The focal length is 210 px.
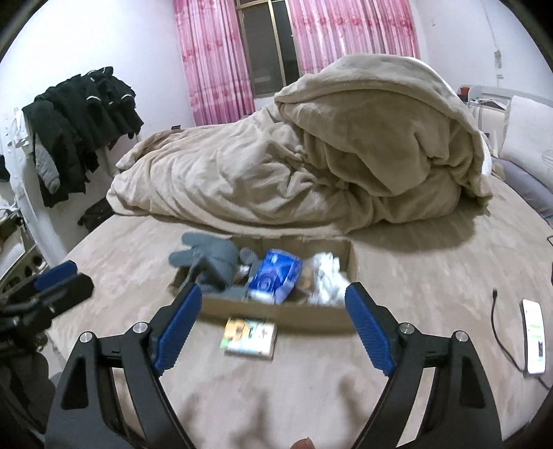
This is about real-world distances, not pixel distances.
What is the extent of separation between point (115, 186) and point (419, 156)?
3.154ft

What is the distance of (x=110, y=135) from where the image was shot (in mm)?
1176

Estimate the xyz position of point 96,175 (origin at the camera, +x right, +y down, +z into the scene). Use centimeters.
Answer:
(-151.0, -43.0, 131.5)

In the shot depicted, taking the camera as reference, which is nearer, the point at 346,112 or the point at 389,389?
the point at 389,389

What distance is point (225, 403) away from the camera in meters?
0.182

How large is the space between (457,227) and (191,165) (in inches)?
27.24

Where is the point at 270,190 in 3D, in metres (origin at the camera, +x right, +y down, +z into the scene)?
(-0.007, -0.070, 0.414)

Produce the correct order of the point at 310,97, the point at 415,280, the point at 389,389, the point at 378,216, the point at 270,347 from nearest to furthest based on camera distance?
the point at 389,389 → the point at 270,347 → the point at 415,280 → the point at 310,97 → the point at 378,216

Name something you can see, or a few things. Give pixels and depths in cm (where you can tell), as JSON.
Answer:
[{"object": "black cable", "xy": [501, 346]}, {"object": "blue packet", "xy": [275, 275], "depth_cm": 27.4}, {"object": "shallow cardboard box", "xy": [277, 316], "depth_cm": 24.2}, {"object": "bunched beige duvet", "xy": [311, 155], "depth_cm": 41.0}]

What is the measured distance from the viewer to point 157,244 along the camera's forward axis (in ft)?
1.582

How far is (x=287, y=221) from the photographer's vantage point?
17.20 inches

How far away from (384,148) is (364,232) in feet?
0.632

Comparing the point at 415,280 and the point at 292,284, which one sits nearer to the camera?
the point at 292,284

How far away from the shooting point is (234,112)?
2453 mm

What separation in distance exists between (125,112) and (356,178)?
5.948ft

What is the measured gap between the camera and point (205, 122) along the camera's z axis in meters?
2.598

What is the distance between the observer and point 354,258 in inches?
10.67

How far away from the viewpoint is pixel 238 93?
2.296m
